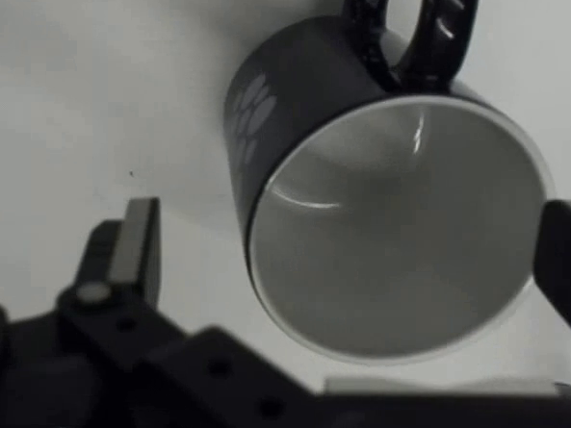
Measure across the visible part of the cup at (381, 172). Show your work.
Real span ≈ 11.7 cm
Edge pixels: (329, 16), (441, 350)
Apparent span = √((441 - 329)² + (350 - 16)²) = 352 px
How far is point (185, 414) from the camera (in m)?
0.09
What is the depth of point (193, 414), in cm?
8.7
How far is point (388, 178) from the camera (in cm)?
28.5
